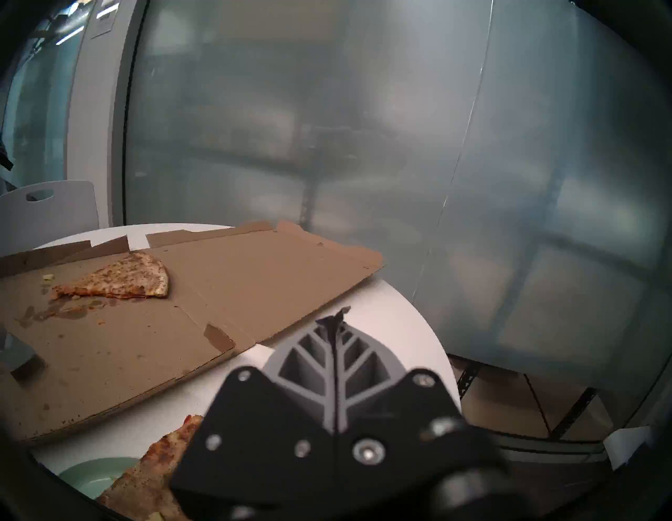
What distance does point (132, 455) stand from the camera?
0.599ft

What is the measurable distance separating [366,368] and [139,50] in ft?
4.850

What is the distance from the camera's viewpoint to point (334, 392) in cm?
7.7

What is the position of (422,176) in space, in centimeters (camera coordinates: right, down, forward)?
(27.1, -23.4, 74.8)

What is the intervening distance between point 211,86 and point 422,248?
93.9 centimetres

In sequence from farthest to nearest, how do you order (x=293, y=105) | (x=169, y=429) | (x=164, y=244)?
(x=293, y=105) → (x=164, y=244) → (x=169, y=429)

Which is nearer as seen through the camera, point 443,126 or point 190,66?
point 443,126

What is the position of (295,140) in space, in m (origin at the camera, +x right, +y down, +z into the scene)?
(-0.121, -0.377, 0.825)

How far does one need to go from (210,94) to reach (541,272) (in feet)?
4.196

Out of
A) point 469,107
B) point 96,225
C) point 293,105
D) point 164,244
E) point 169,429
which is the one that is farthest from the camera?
point 96,225

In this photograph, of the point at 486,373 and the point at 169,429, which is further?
the point at 486,373

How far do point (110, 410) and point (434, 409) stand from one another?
29.8 centimetres

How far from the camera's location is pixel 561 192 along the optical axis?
641 millimetres

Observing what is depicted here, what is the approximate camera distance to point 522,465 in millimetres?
925

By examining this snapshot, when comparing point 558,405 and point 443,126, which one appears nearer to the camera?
point 443,126

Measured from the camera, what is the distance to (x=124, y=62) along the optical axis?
834 mm

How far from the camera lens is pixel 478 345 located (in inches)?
33.40

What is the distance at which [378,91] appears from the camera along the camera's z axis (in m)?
0.712

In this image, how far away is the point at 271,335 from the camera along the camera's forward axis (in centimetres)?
37.6

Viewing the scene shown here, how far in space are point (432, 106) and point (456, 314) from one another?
0.661 meters

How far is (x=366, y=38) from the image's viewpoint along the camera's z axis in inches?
26.50

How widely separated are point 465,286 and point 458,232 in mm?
186

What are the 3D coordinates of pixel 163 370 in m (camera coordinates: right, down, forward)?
(-0.206, 0.141, 0.284)
